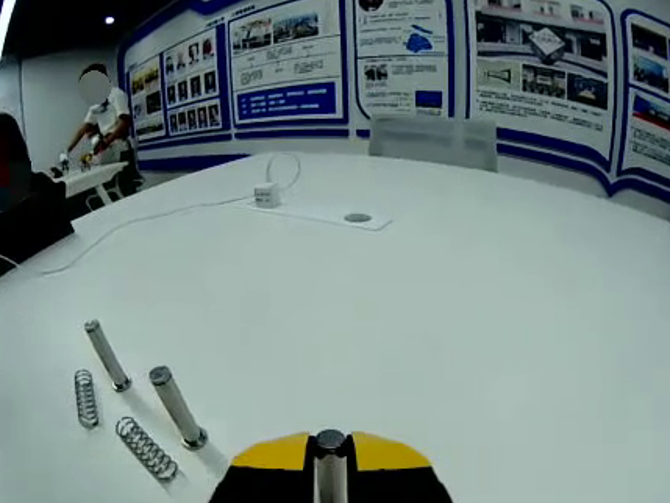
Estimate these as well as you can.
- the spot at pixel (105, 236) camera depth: 49.7 centimeters.
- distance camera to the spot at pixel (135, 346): 23.6 centimeters.
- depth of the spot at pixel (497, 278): 31.8 centimeters.
